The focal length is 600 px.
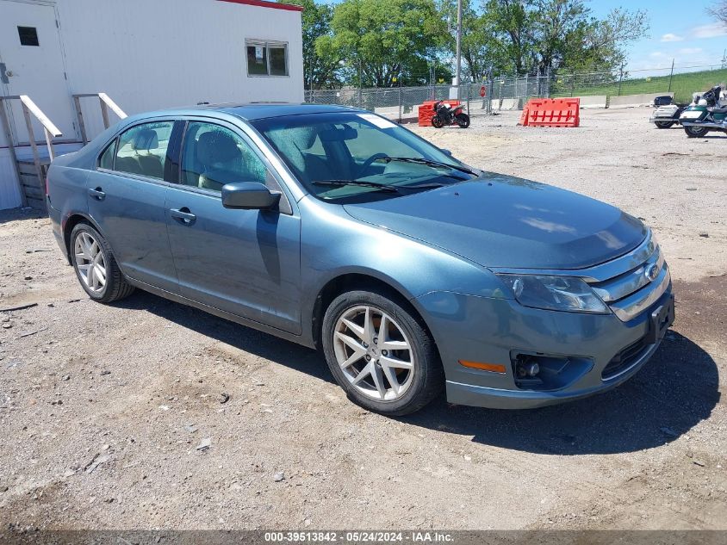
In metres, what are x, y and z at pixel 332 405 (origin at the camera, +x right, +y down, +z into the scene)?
(-0.18, 0.80, 3.59)

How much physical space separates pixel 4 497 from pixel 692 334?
4.40 metres

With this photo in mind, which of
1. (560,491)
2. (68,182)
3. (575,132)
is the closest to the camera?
(560,491)

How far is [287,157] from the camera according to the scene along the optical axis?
3.77m

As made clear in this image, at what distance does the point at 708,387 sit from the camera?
3591mm

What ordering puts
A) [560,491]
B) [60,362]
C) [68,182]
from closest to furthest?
[560,491], [60,362], [68,182]

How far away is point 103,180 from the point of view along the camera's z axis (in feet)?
15.8

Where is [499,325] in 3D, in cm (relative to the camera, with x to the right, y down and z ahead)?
(65, 26, 287)

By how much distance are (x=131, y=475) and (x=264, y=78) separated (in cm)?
1475

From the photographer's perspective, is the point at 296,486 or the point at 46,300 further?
the point at 46,300

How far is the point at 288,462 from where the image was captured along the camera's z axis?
3.06 meters

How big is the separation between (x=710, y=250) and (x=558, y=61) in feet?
182

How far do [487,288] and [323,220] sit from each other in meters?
1.06

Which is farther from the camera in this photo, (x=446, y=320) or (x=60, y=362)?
(x=60, y=362)

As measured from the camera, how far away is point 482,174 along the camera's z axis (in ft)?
14.7

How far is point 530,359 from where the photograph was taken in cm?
296

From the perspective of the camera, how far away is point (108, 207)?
4.73m

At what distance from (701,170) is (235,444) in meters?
11.6

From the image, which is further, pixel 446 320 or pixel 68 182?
pixel 68 182

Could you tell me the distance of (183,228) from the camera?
13.5ft

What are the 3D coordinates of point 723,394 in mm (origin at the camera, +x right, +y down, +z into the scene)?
(2109, 716, 3498)

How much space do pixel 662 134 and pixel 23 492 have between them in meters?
20.4

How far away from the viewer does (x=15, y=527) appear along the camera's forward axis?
8.85 ft
